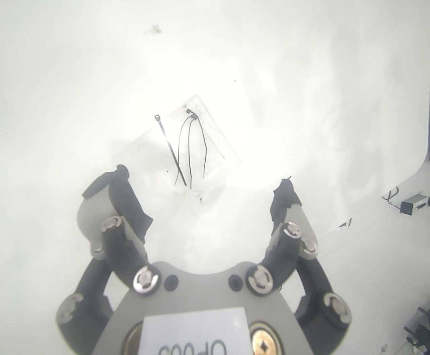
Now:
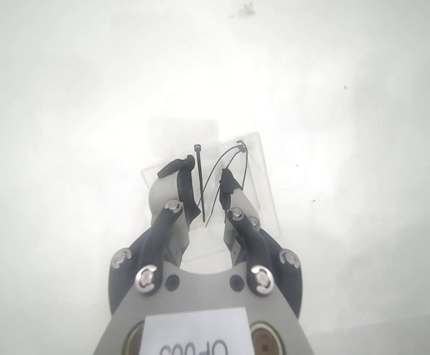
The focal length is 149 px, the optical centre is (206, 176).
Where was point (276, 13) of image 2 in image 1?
[177, 32]
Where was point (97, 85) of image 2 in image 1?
[31, 88]
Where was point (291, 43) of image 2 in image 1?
[192, 52]
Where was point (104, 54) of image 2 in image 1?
[35, 60]
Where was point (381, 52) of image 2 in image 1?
[250, 58]
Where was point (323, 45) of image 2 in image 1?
[213, 54]
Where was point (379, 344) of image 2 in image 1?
hidden
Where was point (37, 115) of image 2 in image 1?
out of view
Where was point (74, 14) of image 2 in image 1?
out of view
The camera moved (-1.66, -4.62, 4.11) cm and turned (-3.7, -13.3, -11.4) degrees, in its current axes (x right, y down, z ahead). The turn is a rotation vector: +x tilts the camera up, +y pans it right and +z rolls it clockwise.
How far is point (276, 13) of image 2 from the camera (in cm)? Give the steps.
Match in image 1: (177, 32)
Lens distortion: small
Without the rotation = (177, 32) rotated by (3.7, 13.3, 11.4) degrees = (243, 12)
Parallax in x = 243 - 276 = -33 px
Pixels from centre = 243 - 206 = 37 px
Depth = (focal length × move right - pixels from centre × move ahead) / parallax = (149 × (-1.66) - 37 × 4.11) / (-33) = (-247.34 - 152.07) / (-33) = -399.41 / (-33) = 12.1 cm
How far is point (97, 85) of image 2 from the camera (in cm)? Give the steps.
Match in image 1: (31, 88)
Lens distortion: small
Without the rotation = (31, 88) rotated by (3.7, 13.3, 11.4) degrees = (108, 68)
Parallax in y = 68 - 85 = -17 px
Pixels from centre = 68 - 176 = -108 px
Depth = (focal length × move down - pixels from centre × move ahead) / parallax = (149 × (-4.62) - (-108) × 4.11) / (-17) = (-688.38 - (-443.88)) / (-17) = -244.5 / (-17) = 14.4 cm
